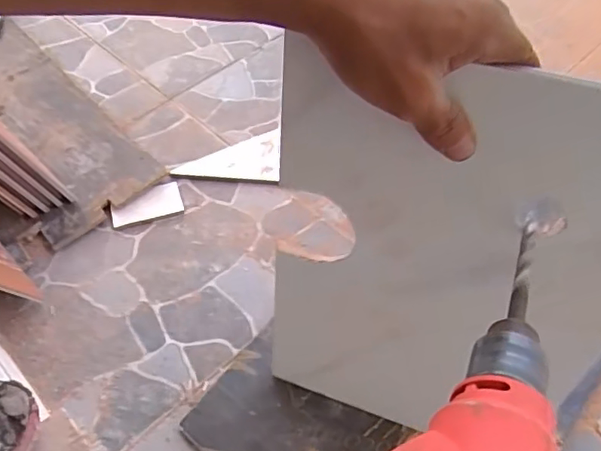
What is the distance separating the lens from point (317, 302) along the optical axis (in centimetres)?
47.6

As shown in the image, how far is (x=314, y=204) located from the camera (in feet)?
2.483

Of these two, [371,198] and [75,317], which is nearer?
[371,198]

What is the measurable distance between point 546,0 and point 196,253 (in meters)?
0.852

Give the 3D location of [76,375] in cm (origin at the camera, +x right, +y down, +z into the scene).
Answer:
(-24.7, 16.6, 60.5)

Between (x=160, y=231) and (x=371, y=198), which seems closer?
(x=371, y=198)

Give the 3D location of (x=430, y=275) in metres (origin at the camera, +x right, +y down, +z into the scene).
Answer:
(0.093, 0.036, 0.411)

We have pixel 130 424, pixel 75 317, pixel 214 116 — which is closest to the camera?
pixel 130 424

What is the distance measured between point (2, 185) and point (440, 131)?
570mm

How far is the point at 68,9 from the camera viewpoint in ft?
0.928

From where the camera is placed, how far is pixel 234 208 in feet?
2.469

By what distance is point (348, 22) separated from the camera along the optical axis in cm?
26.1

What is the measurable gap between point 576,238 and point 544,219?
2.2cm

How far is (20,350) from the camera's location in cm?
61.9

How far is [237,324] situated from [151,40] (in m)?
0.578

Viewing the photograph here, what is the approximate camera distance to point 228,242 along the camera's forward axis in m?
0.722

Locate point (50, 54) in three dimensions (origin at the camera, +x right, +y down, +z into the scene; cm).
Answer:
(-43.2, -29.6, 94.5)

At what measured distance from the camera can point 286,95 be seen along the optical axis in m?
0.348

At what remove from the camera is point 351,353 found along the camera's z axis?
0.522 meters

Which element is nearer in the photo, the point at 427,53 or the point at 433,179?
the point at 427,53

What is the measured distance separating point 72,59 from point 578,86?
85.8cm

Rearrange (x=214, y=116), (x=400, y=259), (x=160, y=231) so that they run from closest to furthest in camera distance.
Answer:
(x=400, y=259) < (x=160, y=231) < (x=214, y=116)

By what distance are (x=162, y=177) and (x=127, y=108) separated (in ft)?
0.582
